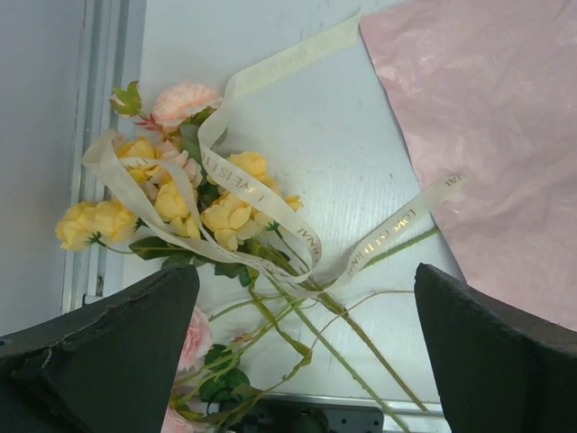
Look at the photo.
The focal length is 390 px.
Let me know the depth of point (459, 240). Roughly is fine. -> around 45 cm
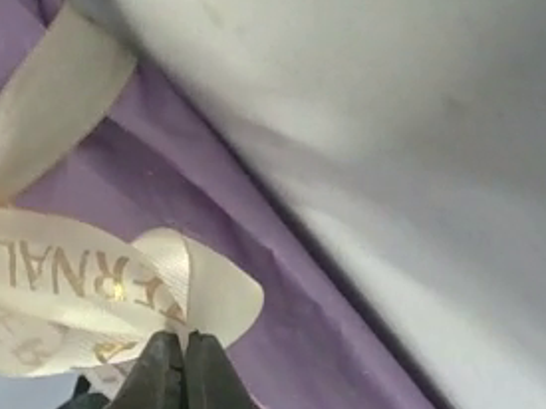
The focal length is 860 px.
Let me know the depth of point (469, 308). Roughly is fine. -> around 15 cm
